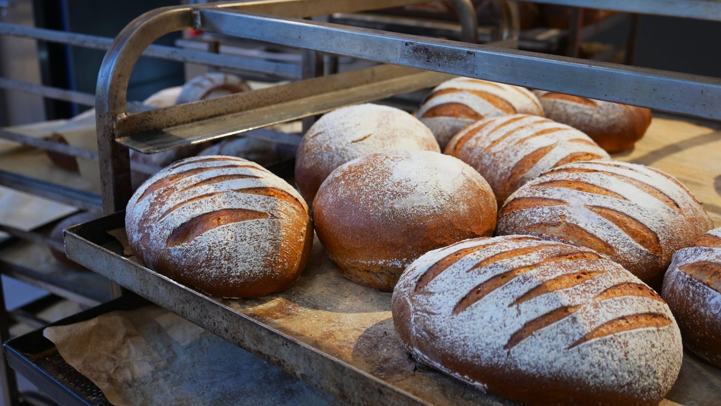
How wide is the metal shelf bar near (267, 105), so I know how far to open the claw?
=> roughly 4.4 cm
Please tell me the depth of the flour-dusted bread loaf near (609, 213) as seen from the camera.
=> roughly 91.1 cm
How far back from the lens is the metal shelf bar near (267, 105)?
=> roughly 116.9 cm
